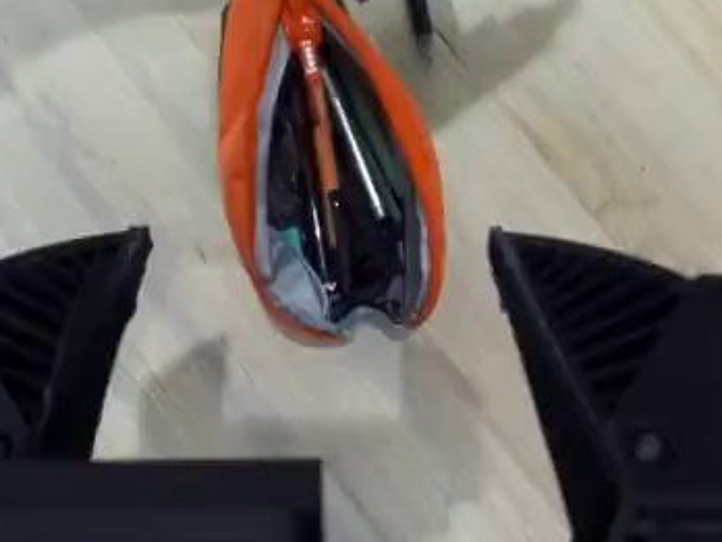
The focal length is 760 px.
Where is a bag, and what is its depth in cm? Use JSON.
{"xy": [335, 146], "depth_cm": 43.9}
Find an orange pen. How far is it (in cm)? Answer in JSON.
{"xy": [308, 86], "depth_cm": 40.9}
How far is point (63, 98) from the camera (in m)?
0.467
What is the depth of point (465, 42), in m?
0.503
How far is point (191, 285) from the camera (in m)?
0.452
